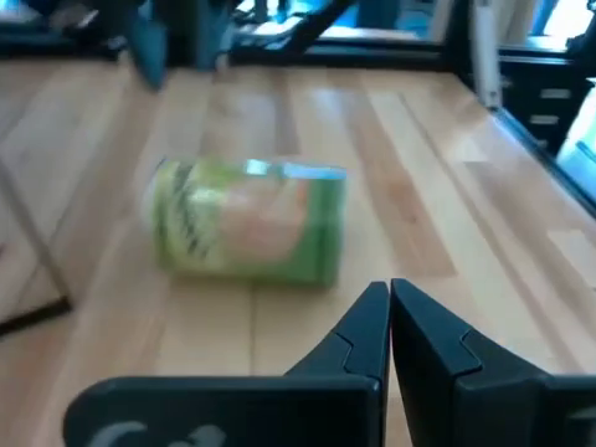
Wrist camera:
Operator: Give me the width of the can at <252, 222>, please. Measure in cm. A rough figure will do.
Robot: Something like 7 cm.
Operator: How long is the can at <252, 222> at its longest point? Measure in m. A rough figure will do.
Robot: around 0.10 m
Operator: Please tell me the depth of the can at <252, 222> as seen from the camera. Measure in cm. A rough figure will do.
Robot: I'd estimate 21 cm.
